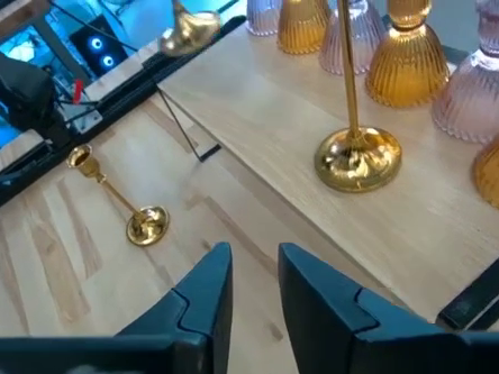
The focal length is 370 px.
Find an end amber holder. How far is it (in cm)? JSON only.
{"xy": [407, 76], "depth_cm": 30.1}
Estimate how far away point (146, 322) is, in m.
0.062
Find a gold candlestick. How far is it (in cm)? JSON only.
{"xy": [147, 224], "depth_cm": 51.6}
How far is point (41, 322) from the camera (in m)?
0.491
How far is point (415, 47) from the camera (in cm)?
29.0
